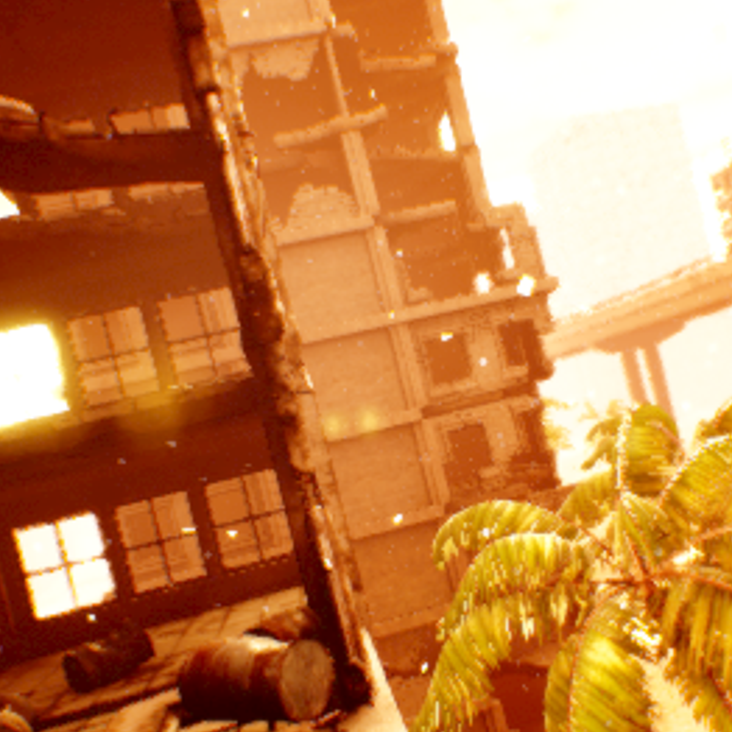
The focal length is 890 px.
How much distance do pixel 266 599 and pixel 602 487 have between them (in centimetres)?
1197

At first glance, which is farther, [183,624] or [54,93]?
[54,93]

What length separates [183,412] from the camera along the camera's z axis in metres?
9.74

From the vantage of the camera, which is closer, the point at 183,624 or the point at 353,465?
the point at 183,624

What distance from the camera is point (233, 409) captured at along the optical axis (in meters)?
9.78

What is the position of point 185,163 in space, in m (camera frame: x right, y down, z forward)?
(-1.72, -1.96, 9.30)

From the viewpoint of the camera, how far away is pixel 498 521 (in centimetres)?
1488

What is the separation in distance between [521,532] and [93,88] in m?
9.83

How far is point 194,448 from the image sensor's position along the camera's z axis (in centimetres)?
1430

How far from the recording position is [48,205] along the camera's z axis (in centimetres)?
2808

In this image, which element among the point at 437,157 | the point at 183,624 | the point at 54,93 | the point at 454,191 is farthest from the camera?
the point at 454,191

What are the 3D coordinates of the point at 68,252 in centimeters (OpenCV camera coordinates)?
(-420, -157, 1363)

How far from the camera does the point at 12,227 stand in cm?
1259

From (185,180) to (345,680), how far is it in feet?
18.9

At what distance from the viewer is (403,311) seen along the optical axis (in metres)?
28.2

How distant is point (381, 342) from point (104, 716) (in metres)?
20.1

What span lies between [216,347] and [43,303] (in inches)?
536

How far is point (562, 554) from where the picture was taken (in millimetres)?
13366

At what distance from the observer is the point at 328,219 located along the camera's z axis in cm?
2871

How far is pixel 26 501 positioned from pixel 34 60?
660cm

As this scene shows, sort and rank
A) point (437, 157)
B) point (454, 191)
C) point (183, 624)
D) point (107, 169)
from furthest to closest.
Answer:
1. point (454, 191)
2. point (437, 157)
3. point (183, 624)
4. point (107, 169)

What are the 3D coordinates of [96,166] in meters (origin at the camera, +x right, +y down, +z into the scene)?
(-2.53, -1.88, 9.12)
